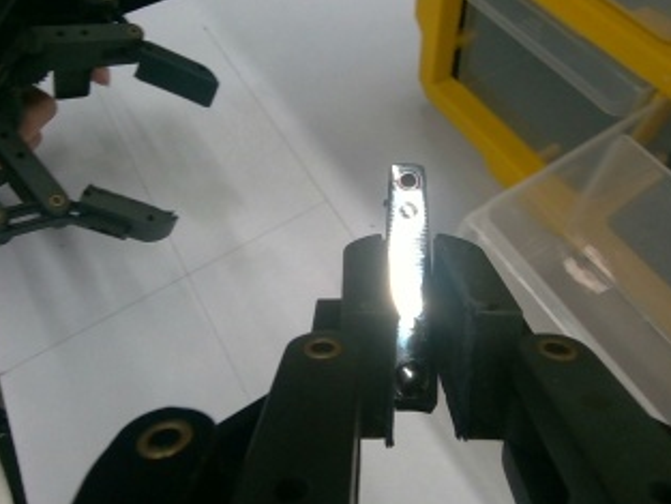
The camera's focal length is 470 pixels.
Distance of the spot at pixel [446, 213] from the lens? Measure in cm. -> approx. 27.3 cm
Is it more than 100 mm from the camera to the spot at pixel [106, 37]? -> yes
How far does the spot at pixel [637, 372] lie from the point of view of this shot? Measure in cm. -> approx. 21.8 cm
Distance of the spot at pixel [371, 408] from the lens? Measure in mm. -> approx. 79 mm
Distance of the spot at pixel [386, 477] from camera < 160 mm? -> no
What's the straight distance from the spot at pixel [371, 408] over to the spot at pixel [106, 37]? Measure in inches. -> approx. 9.0 in
